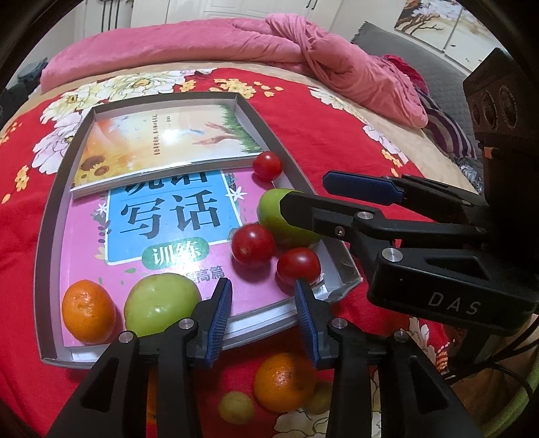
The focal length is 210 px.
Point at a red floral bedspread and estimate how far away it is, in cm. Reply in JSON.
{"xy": [324, 132], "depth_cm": 28.8}
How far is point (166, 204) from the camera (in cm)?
15.9
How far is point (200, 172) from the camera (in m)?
0.188
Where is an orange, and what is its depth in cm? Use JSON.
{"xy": [285, 379], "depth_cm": 9.8}
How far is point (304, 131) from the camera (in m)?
0.275
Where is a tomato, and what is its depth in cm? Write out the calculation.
Pixel: (296, 263)
Endpoints: (276, 267), (320, 265)
Span in pixels = sqrt((320 - 276)^2 + (267 - 265)^2) = 44 px
True span: about 3.0 cm
Depth = focal length * true span / span in pixels = 210 * 3.0 / 44 = 14.3 cm
